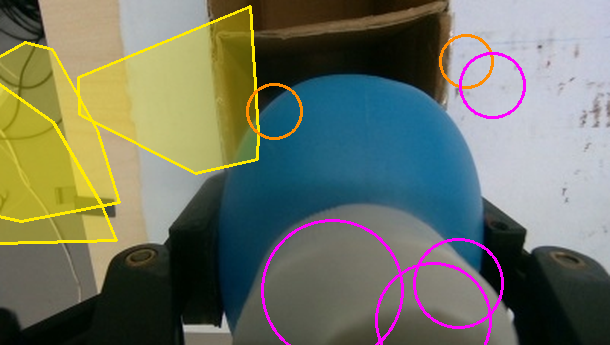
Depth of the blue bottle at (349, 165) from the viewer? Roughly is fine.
In this image, the depth of the blue bottle at (349, 165) is roughly 7 cm.
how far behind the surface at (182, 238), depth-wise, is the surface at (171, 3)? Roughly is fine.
The surface at (171, 3) is more remote from the camera than the surface at (182, 238) by 20 cm.
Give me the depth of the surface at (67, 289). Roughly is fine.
From where the picture was taken, the surface at (67, 289) is about 117 cm away.
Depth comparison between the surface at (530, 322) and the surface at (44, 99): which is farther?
Between the surface at (530, 322) and the surface at (44, 99), the object deeper in the scene is the surface at (44, 99).
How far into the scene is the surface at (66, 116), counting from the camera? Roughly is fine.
The picture puts the surface at (66, 116) at a depth of 31 cm.
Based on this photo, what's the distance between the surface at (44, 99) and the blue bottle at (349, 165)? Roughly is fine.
As the crow flies, the surface at (44, 99) to the blue bottle at (349, 165) is 117 cm.
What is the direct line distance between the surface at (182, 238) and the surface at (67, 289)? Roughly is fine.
Measured in 3D, the distance from the surface at (182, 238) to the surface at (67, 289) is 143 cm.
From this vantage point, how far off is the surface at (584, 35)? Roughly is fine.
From the look of it, the surface at (584, 35) is 29 cm from the camera.
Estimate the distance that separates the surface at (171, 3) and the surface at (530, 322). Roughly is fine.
The Euclidean distance from the surface at (171, 3) to the surface at (530, 322) measures 31 cm.
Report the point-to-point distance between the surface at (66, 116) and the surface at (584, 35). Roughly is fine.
From the surface at (66, 116) to the surface at (584, 35) it is 48 cm.
